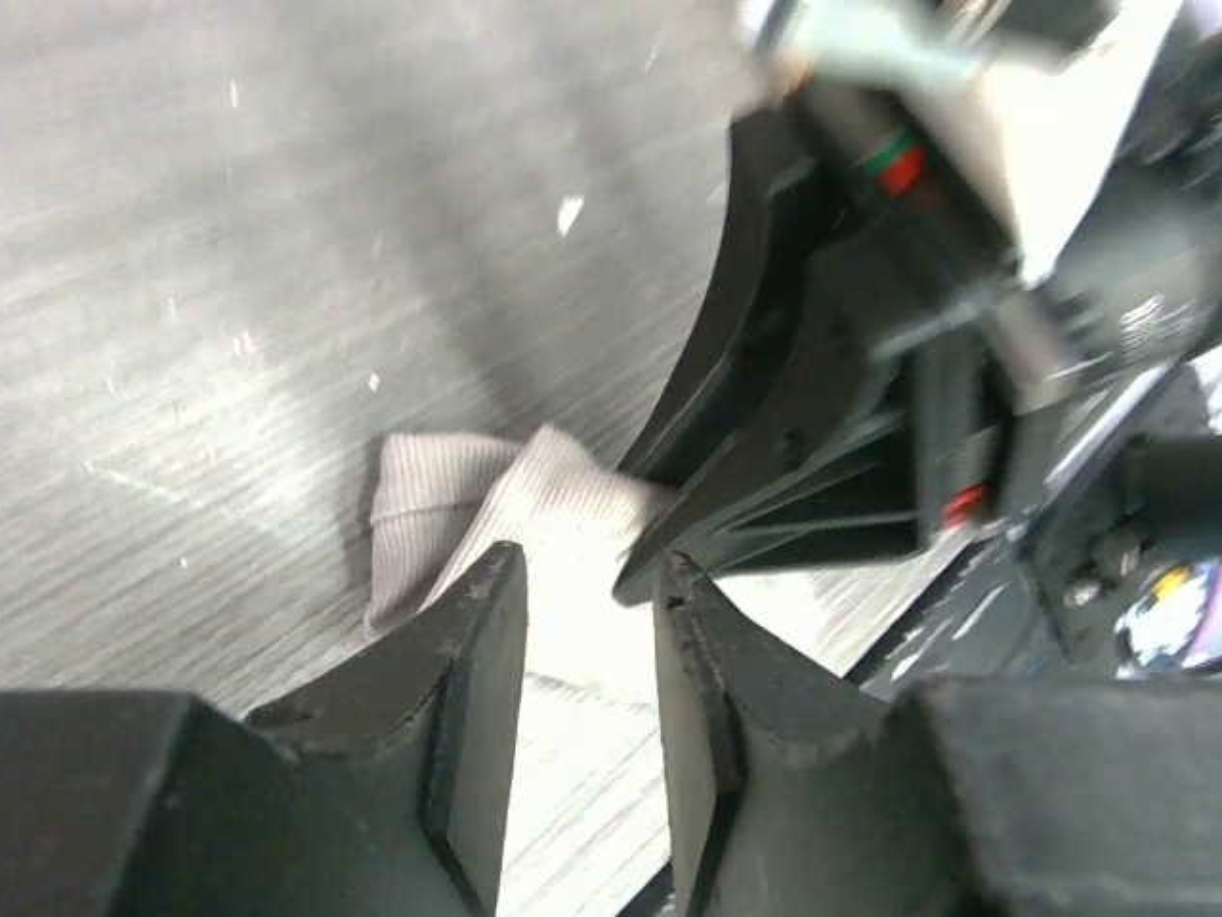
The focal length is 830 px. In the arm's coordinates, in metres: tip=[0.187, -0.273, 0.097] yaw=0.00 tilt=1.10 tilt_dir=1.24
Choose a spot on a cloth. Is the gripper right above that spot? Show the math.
Cloth: pixel (472, 491)
Spot straight below the gripper: (418, 565)
Error right in the picture: about 0.009 m
Error up in the picture: about 0.019 m
Picture right, in the arm's axes = (cos(yaw), sin(yaw)) = (cos(0.00), sin(0.00)) = (1.000, 0.000)
Picture up, in the arm's axes = (-sin(yaw), cos(yaw)) = (0.000, 1.000)
Move = error right * picture right + error up * picture up = 0.009 * (1.000, 0.000) + 0.019 * (0.000, 1.000) = (0.009, 0.019) m
New position = tip + move = (0.187, -0.273) + (0.009, 0.019) = (0.196, -0.254) m
Length of the move = sqrt(0.009^2 + 0.019^2) = 0.021 m
Lined up (within 0.02 m)? 0.021 >= 0.02, so no
